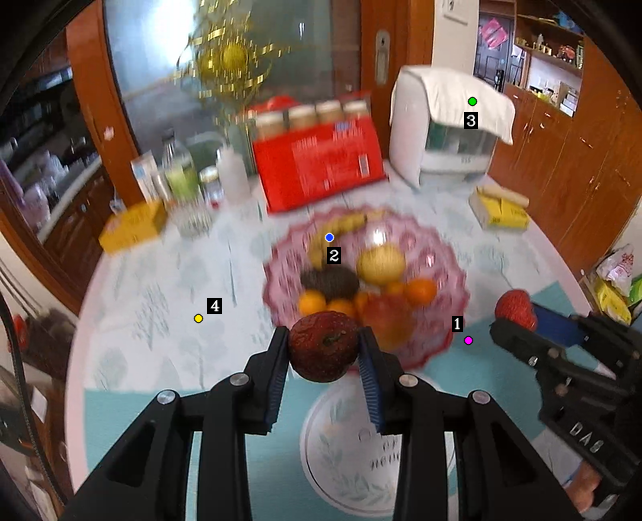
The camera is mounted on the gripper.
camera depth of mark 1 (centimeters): 31.1
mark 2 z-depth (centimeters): 34.2
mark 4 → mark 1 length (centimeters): 41.7
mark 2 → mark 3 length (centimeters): 42.9
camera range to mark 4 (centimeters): 35.1
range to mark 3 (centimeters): 34.4
